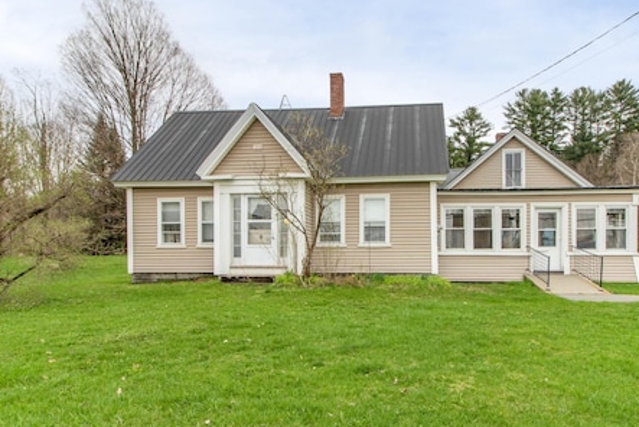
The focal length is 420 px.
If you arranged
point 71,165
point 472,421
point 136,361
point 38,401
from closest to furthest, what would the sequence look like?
point 472,421 < point 38,401 < point 136,361 < point 71,165

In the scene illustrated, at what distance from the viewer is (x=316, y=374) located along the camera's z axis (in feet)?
14.6

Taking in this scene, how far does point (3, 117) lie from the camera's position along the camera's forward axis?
9.96 m

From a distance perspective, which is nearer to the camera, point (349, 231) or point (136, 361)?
point (136, 361)

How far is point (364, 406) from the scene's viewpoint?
3.60 meters

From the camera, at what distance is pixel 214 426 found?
3.34 metres

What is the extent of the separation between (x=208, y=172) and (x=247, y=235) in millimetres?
2103

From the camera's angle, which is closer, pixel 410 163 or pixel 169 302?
pixel 169 302

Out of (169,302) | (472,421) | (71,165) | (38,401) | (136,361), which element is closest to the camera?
(472,421)

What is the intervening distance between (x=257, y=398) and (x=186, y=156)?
11.9 metres

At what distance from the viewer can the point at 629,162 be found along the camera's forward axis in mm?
36300

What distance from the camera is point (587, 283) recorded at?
451 inches

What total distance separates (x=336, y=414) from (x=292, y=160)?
9.26 metres

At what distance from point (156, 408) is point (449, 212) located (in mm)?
11824

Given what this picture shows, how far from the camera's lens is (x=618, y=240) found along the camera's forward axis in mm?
12721

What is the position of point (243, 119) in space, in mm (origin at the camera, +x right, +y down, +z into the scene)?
(-2111, -2639, 12378)

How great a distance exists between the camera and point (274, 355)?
515 centimetres

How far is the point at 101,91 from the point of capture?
28748mm

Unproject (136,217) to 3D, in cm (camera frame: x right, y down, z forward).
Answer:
(-579, 16, 1405)

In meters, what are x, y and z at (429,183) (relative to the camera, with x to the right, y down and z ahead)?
(3.37, -0.89, 12.59)

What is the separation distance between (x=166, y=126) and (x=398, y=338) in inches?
538

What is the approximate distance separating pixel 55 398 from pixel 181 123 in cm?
1403

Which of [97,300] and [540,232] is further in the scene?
[540,232]
